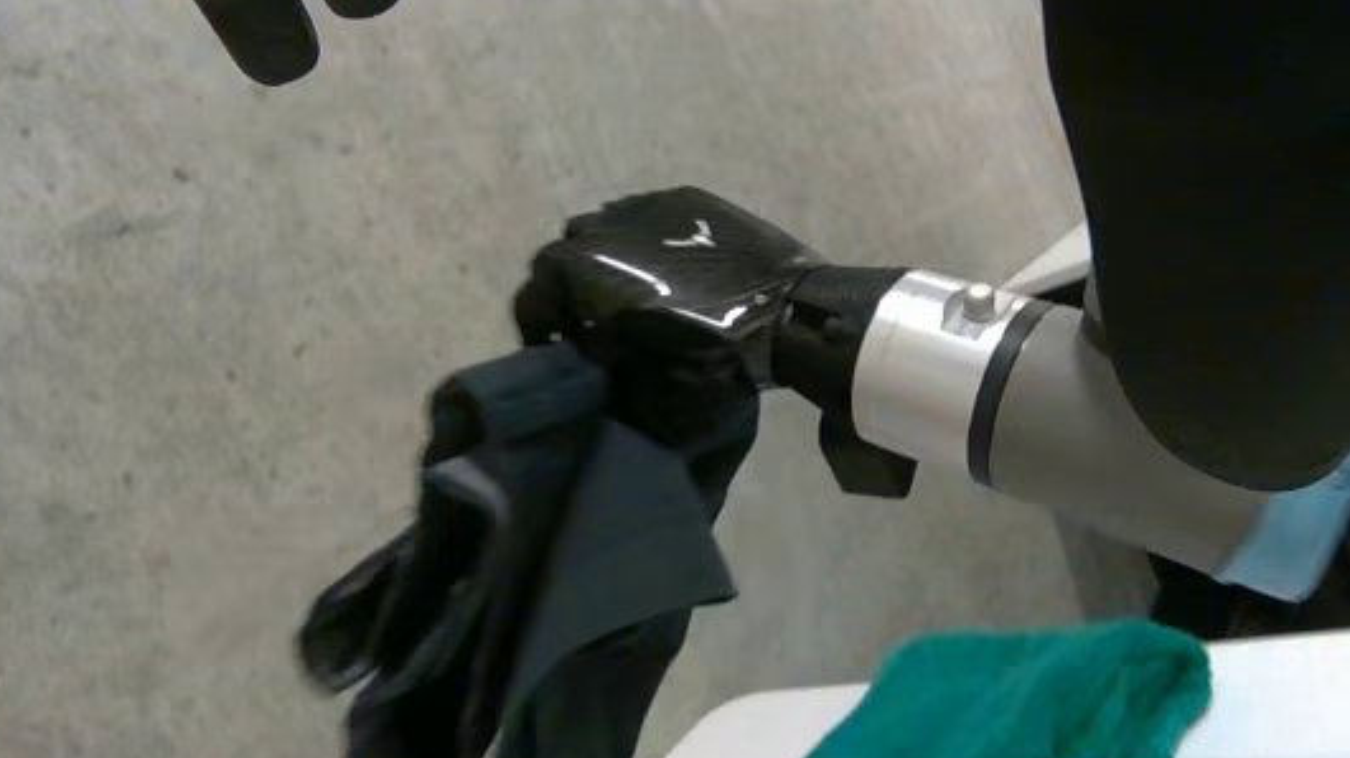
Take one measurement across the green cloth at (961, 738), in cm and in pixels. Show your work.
Actual size ≈ 24.0 cm
Opposite edges: (811, 748), (1196, 723)
Size in pixels = √((1196 − 811)² + (748 − 723)²) = 386 px
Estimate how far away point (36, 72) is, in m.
0.66
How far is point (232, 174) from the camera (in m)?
0.74
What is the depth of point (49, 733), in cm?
56.0
